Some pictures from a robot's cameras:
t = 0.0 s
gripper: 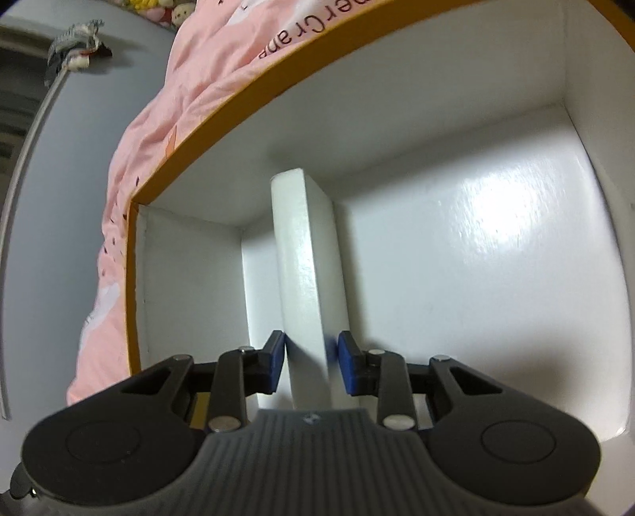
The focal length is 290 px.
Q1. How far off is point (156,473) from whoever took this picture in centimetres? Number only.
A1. 3.8

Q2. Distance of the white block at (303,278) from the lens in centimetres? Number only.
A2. 14.5

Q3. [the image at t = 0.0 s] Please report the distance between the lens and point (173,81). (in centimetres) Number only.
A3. 31.9

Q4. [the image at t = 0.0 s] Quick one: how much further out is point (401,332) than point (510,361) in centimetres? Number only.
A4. 4.4

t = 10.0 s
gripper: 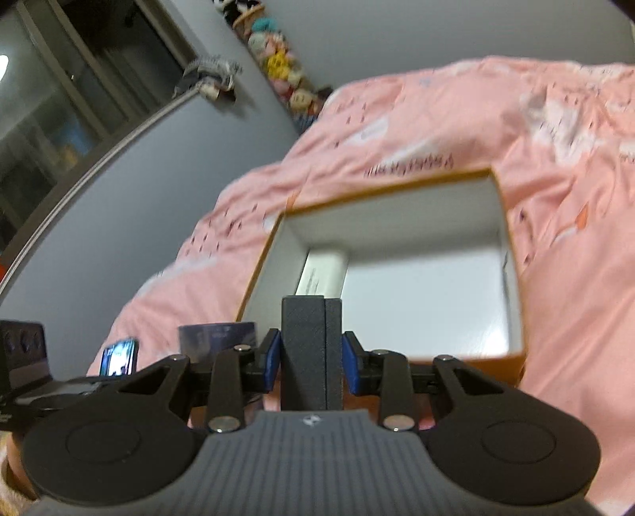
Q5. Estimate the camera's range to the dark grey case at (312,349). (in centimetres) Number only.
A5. 13.6

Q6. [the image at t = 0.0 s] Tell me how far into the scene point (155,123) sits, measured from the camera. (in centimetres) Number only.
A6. 32.7

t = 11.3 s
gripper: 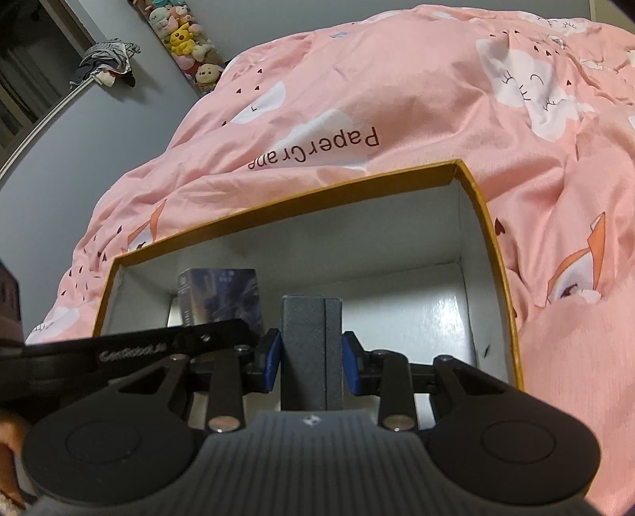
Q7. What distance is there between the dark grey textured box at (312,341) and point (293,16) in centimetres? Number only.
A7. 189.1

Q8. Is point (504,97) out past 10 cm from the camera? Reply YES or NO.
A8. YES

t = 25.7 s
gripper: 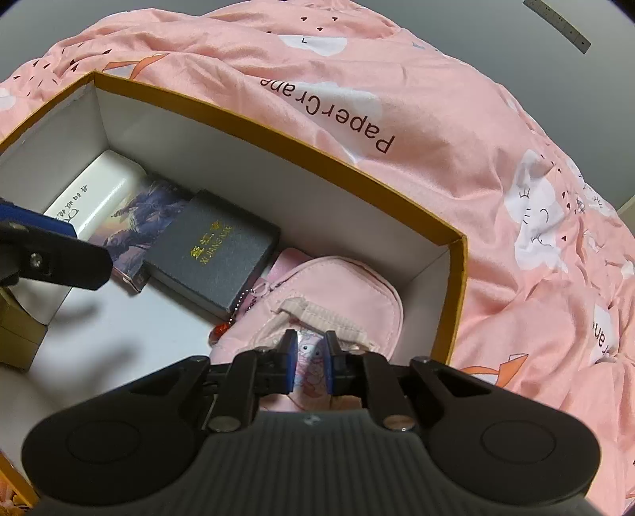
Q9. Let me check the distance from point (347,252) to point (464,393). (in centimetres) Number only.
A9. 14.1

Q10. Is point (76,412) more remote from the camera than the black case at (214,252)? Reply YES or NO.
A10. NO

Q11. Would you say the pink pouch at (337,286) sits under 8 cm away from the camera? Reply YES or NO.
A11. NO

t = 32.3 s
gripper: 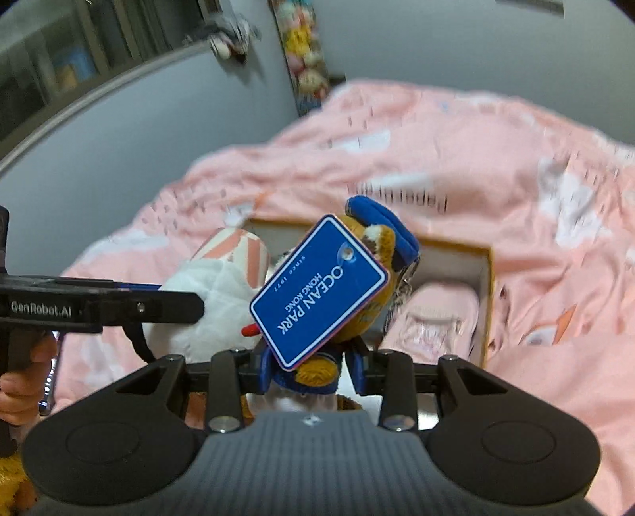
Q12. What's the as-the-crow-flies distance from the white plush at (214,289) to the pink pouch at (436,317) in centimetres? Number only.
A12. 21.3

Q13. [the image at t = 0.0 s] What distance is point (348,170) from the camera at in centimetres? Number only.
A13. 20.0

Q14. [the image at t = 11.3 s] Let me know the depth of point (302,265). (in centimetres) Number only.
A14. 24.0

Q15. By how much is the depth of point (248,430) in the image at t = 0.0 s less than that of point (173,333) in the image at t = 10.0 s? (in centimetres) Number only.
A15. 34.8

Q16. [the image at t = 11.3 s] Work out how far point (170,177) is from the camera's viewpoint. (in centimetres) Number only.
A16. 40.0

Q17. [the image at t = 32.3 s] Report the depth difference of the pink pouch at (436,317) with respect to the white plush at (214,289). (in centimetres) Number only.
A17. 10.1

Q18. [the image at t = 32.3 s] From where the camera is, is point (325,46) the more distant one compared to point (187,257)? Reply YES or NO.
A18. YES

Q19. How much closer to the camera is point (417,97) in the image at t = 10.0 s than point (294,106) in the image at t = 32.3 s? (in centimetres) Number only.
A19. 140.0

